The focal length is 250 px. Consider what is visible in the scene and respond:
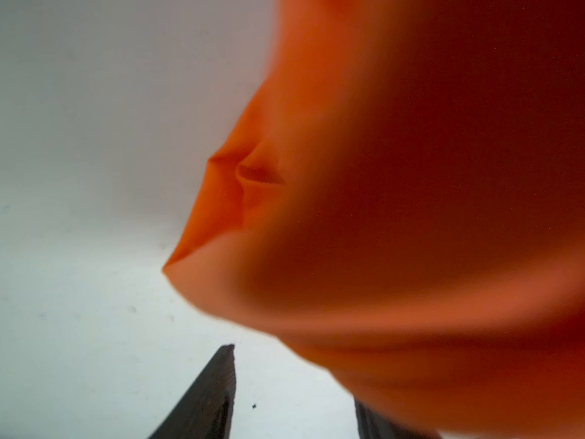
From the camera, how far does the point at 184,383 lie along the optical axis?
6.59 inches

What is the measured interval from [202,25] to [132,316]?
13.5 cm

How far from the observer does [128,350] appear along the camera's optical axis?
0.148 meters

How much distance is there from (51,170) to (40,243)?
37 millimetres

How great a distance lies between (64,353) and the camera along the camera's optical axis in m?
0.147

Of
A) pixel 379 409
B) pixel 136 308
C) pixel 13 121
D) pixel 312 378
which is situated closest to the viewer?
pixel 379 409

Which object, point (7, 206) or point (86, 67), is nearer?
point (86, 67)

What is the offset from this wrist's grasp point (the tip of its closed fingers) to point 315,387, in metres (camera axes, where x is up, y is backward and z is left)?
(-0.063, -0.081, -0.015)

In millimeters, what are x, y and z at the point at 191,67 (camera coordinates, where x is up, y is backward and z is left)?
(47, -81, 33)

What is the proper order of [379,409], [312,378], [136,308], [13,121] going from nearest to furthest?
[379,409] → [13,121] → [136,308] → [312,378]

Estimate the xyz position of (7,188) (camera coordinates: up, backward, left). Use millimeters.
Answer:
(12, -99, 113)

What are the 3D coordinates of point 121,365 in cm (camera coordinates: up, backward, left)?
(-8.5, -15.5, 10.6)

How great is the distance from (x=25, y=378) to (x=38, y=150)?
0.151 m

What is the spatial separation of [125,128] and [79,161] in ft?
0.077

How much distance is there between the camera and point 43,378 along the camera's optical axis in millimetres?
157

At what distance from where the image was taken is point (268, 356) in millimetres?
158

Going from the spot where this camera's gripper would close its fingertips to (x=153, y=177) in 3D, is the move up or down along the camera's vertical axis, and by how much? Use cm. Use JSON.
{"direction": "up", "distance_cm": 6.5}

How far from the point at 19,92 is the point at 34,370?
0.159 metres

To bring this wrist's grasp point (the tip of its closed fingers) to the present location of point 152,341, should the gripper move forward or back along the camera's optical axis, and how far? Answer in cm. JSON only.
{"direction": "forward", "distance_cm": 5.0}

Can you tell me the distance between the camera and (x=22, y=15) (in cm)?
7.4

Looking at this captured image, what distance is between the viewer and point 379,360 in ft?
0.268

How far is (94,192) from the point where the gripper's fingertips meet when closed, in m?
0.102

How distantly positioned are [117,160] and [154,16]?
49 millimetres

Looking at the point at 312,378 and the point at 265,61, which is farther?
the point at 312,378

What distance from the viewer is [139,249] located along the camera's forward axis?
0.116 meters

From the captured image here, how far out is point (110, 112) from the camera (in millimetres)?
87

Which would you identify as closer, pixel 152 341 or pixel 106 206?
pixel 106 206
